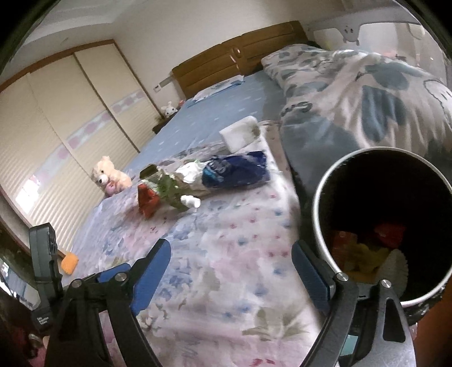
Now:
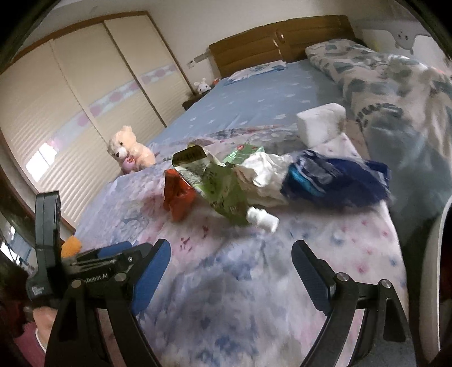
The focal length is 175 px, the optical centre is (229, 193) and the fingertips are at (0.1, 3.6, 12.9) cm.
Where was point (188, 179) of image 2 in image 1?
[151, 188]
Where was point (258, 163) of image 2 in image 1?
[186, 169]
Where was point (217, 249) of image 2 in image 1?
[171, 227]
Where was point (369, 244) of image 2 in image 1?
[258, 204]
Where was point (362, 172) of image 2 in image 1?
[242, 160]
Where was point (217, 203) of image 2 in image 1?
[165, 196]
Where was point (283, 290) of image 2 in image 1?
[204, 240]
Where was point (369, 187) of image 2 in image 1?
[250, 168]
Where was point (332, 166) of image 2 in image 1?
[225, 161]
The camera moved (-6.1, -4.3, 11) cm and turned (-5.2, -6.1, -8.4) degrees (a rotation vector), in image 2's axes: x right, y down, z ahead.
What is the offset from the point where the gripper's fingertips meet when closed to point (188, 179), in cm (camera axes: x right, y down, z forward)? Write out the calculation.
Match in image 1: (151, 188)
Lens distortion: too large to triangulate
Depth by eye ≈ 19.2 cm
Right of the camera ≈ -4.7 cm
Down from the camera ≈ -1.6 cm
From the fingertips = (right, down, depth) - fingertips = (-4.7, -1.6, 19.2) - (0.1, 3.6, 12.9) = (-4.8, -5.2, 6.3) cm
If I closed now, would that point be between the fingertips? no
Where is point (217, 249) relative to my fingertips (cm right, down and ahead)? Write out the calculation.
Match in image 1: (171, 227)
Lens distortion: small
Corrected for the turn = (171, 227) rotated by (5.2, 6.1, 8.4) degrees = (189, 203)
Shift in y = 203 - 249 = -46 px
Pixels from centre = 203 - 193 = 10 px
Depth = (focal length × move down - pixels from centre × move ahead) / shift = (175 × (-4.3) - 10 × 11) / (-46) = (-752.5 - 110) / (-46) = -862.5 / (-46) = 18.8 cm
Right of the camera ≈ -1.4 cm
Down from the camera ≈ 6.2 cm
From the fingertips = (right, down, depth) - fingertips = (-1.4, 6.2, 18.8) - (0.1, 3.6, 12.9) = (-1.5, 2.6, 5.9) cm
If I closed now, would that point be between the fingertips? no
